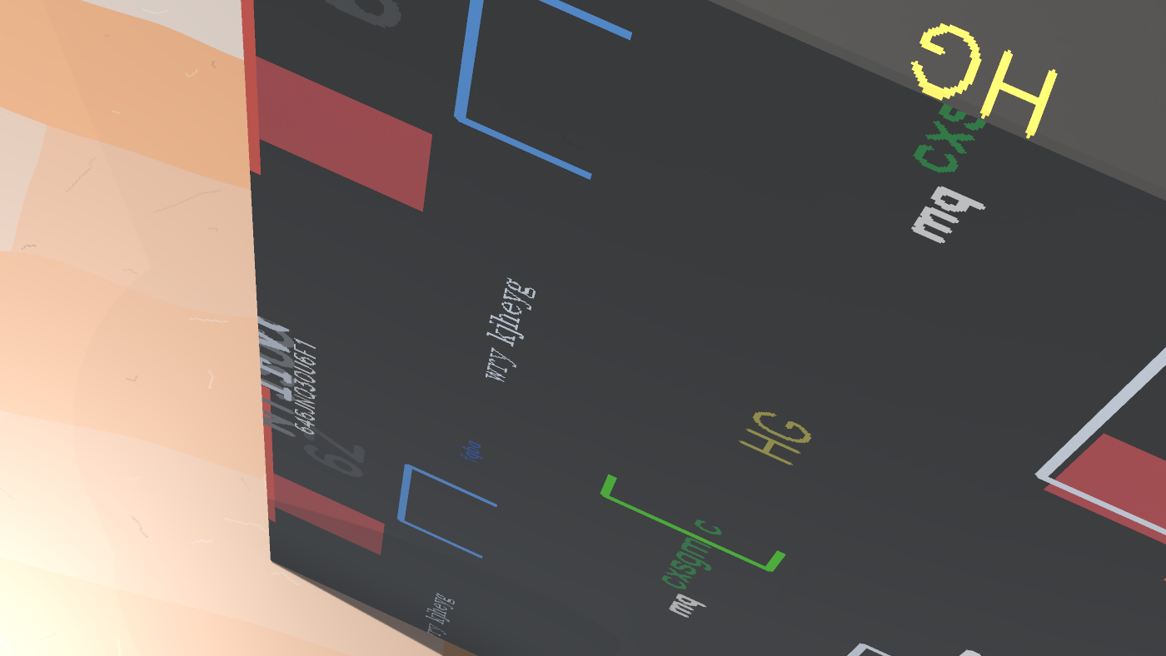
How far is point [259, 474] located from point [844, 174]? Reply in plain English. Answer: The 3D distance between point [259, 474] and point [844, 174] comes to 28.0 centimetres.
what is distance of point [726, 367] to the camera
Reply in plain English. Answer: The depth at point [726, 367] is 27.7 centimetres.
In terms of distance from the camera, does point [563, 477] exceed point [844, 174]? Answer: Yes
